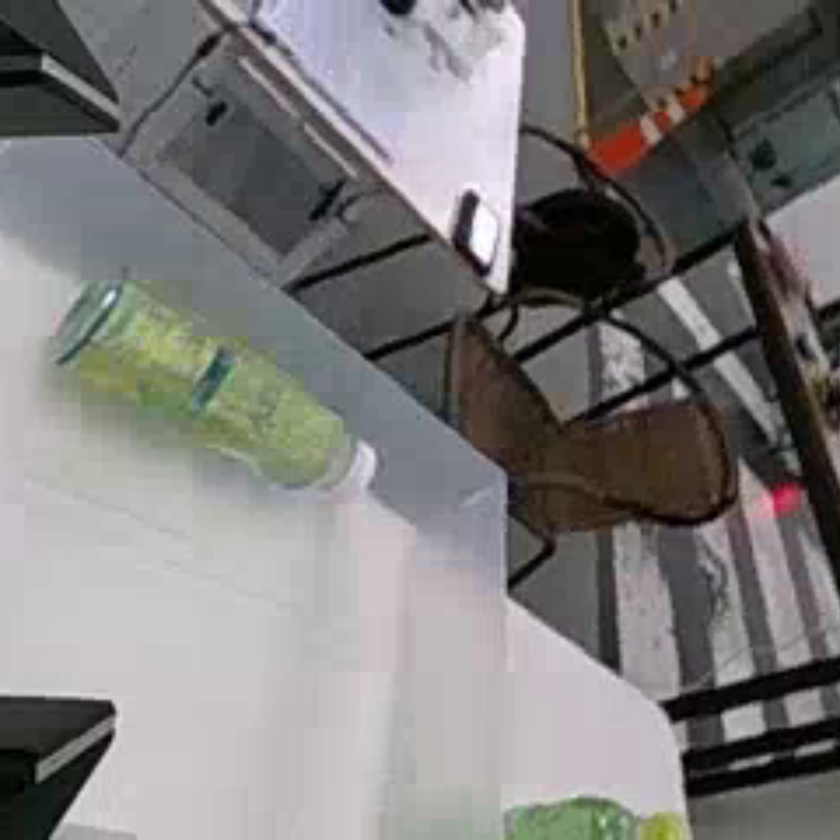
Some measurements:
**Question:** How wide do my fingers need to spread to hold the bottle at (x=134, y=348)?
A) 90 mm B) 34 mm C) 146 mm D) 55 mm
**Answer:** D

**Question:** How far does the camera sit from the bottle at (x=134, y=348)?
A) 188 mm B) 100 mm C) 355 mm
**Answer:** C

